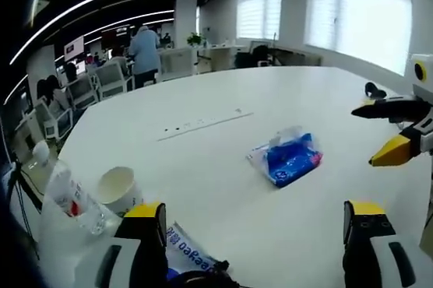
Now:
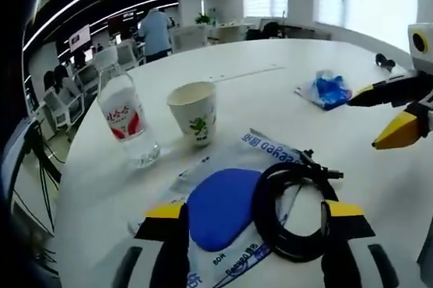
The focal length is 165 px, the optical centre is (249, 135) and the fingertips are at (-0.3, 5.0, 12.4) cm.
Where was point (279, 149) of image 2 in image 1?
[195, 254]
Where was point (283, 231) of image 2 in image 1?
out of view
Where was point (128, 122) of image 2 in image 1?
[70, 208]
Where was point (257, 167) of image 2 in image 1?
[175, 266]
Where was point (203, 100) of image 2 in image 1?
[122, 197]
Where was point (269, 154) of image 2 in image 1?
[186, 256]
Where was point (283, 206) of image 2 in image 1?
out of view
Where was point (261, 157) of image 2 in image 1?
[179, 257]
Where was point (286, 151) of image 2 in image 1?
[201, 256]
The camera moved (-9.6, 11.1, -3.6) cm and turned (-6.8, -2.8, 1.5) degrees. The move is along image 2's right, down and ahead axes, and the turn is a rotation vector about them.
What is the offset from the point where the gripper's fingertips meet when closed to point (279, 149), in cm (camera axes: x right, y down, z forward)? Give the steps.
Same point in image 1: (195, 254)
Lens distortion: too large to triangulate
Depth: about 21.4 cm
Right of the camera = (x - centre x) * depth / focal length = (279 - 249) * 21.4 / 165 = 3.9 cm
Down from the camera = (y - centre y) * depth / focal length = (149 - 135) * 21.4 / 165 = 1.8 cm
From the fingertips = (right, down, depth) - fingertips = (3.9, 1.8, 21.4) - (-0.3, 5.0, 12.4) = (4.2, -3.2, 9.0) cm
Between the fingers? no
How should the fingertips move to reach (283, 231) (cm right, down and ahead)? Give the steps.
Same point in image 1: out of view, so can't triangulate
Depth: about 13.9 cm
Right of the camera: about 3.3 cm
Down from the camera: about 9.4 cm
From the fingertips = (right, down, depth) - fingertips = (3.3, 9.4, 13.9) - (-0.3, 5.0, 12.4) = (3.6, 4.4, 1.5) cm
Between the fingers? no
